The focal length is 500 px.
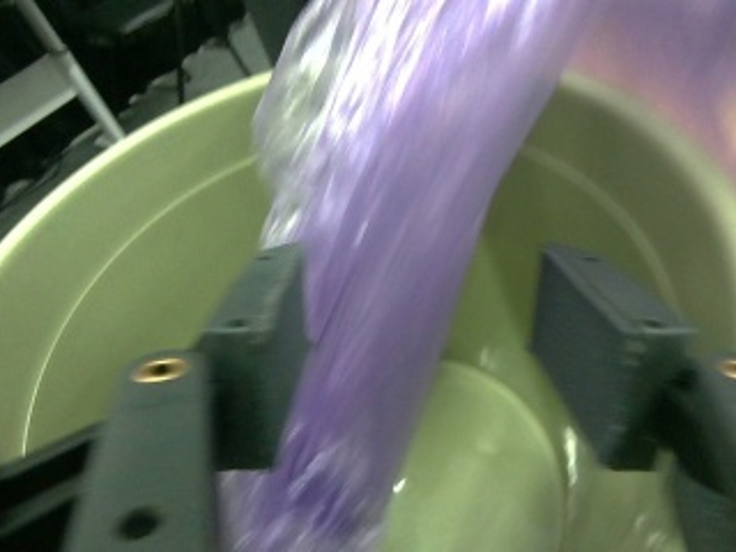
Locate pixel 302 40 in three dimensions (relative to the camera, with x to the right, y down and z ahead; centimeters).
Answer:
(-1.7, -6.0, 12.7)

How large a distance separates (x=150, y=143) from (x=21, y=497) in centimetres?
16.5

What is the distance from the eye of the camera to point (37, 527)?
59 mm

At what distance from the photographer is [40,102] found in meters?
1.72

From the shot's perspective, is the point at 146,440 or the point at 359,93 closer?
the point at 146,440

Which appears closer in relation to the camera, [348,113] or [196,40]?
[348,113]

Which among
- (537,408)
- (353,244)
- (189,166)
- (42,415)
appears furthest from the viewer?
(537,408)

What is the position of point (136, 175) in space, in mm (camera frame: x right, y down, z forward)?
(-91, -39, 198)

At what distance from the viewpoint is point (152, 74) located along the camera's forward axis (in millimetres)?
2013

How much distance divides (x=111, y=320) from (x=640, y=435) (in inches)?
7.20

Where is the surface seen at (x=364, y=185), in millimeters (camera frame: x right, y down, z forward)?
(-1, -19, 107)

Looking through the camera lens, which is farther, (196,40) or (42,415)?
(196,40)

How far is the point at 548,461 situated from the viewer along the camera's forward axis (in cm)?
26.9

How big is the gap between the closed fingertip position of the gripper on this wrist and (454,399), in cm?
20.3

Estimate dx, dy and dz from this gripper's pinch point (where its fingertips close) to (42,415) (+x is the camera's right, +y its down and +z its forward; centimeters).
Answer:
(-11.6, 3.7, 4.7)

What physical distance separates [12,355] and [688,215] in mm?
206

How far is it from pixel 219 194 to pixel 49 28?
1.88 meters

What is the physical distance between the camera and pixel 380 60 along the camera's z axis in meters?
0.12

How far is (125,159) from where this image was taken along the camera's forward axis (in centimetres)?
19.4

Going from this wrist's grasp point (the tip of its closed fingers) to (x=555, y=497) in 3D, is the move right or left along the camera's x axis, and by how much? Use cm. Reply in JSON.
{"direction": "right", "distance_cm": 8.5}

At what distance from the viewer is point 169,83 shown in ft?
6.78

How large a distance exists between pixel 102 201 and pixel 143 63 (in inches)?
82.50

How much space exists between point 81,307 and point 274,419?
137 millimetres

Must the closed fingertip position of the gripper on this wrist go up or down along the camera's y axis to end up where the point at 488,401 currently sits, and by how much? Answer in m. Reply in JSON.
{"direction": "down", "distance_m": 0.067}

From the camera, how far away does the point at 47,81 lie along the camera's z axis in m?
1.73

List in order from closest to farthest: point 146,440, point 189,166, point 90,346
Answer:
point 146,440, point 90,346, point 189,166

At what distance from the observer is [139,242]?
20.3cm
